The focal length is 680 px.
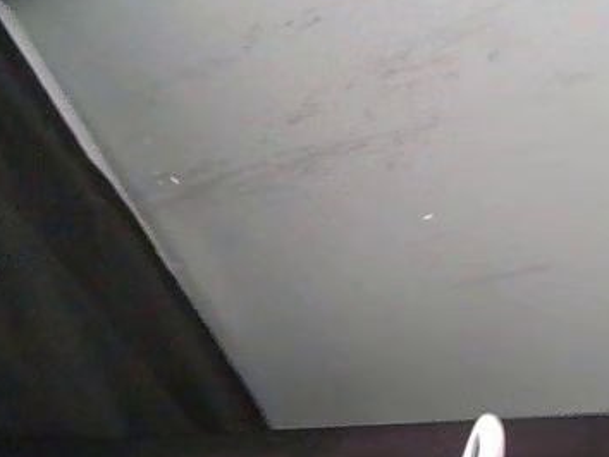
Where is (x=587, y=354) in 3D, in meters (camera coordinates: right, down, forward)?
(0.319, 0.142, 0.736)

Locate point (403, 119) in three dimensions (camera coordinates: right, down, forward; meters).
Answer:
(0.104, -0.113, 0.710)

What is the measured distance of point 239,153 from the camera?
0.839 m

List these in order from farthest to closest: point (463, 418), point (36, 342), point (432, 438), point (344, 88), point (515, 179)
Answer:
point (36, 342), point (463, 418), point (344, 88), point (515, 179), point (432, 438)

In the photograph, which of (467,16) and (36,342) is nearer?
(467,16)

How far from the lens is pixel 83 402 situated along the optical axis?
37.68 inches

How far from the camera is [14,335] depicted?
916mm

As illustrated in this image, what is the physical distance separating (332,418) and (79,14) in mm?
639

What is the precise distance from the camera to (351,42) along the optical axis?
697mm

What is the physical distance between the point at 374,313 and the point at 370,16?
36.4 centimetres

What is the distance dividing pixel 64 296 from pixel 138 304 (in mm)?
98

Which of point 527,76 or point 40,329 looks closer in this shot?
point 527,76

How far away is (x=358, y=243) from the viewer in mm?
813

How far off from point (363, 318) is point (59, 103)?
49.2cm

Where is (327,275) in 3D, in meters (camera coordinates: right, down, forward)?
(0.031, 0.061, 0.864)

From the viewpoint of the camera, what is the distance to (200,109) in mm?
833

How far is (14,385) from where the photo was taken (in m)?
0.916

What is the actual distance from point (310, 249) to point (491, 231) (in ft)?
0.777

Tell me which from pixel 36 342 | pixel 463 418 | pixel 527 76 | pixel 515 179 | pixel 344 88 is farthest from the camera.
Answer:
pixel 36 342

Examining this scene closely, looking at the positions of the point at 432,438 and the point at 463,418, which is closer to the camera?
the point at 432,438

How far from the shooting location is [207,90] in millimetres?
814

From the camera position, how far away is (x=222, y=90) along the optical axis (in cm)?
80.3

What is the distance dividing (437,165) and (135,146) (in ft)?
1.372
